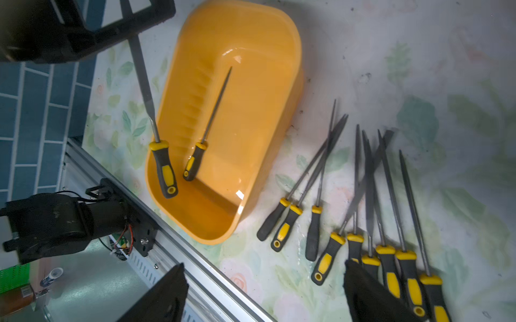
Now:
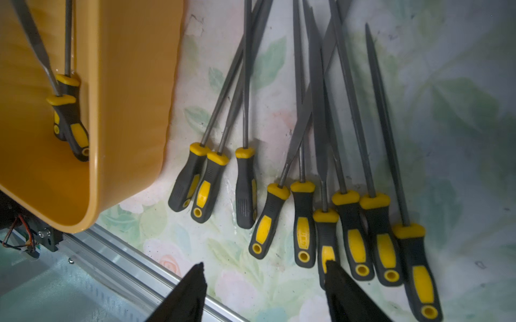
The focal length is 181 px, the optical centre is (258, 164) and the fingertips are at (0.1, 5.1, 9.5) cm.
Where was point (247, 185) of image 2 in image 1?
[317, 230]
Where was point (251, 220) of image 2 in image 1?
[315, 255]
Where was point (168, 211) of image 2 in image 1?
[248, 239]
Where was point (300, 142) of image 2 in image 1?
[355, 208]
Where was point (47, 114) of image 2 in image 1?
[182, 163]
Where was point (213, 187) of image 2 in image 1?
[290, 228]
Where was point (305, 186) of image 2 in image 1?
[357, 237]
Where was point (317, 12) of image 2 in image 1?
[371, 139]
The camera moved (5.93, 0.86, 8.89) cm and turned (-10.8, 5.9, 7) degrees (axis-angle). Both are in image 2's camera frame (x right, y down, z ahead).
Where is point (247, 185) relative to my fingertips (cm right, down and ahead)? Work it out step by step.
Match in image 1: (317, 230)
Lens distortion: small
With the camera's turn undone = (317, 230) rotated by (10.8, -5.9, -7) degrees = (300, 186)
Parallax in x = 300 - 247 = 53 px
Pixels from centre = 300 - 258 = 42 px
Depth = (focal length * move right - pixels from centre * move ahead) / parallax = (181 * 5.93 - 42 * 8.89) / 53 = (1073.33 - 373.38) / 53 = 699.95 / 53 = 13.2 cm
Right of the camera = (x - centre x) * depth / focal length = (247 - 258) * 13.2 / 181 = -0.8 cm
Down from the camera = (y - centre y) * depth / focal length = (185 - 164) * 13.2 / 181 = 1.5 cm
Offset = (right, down, depth) - fingertips = (-0.8, 1.5, 13.2) - (0.1, 5.1, 9.5) = (-0.9, -3.6, 3.7) cm
If I closed now, would that point be between the fingertips? no
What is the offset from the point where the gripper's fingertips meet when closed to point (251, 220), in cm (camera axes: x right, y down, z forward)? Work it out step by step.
Match in image 1: (315, 255)
Lens distortion: small
With the camera's turn undone = (315, 255) rotated by (10.8, -5.9, -7) degrees = (300, 208)
Parallax in x = 300 - 251 = 49 px
Pixels from centre = 300 - 258 = 42 px
Depth = (focal length * move right - pixels from centre * move ahead) / parallax = (181 * 5.93 - 42 * 8.89) / 49 = (1073.33 - 373.38) / 49 = 699.95 / 49 = 14.3 cm
Right of the camera ≈ -0.5 cm
Down from the camera ≈ 4.1 cm
Offset = (right, down, depth) - fingertips = (-0.5, 4.1, 14.3) - (0.1, 5.1, 9.5) = (-0.6, -1.0, 4.8) cm
If I closed now, would that point be between the fingertips? no
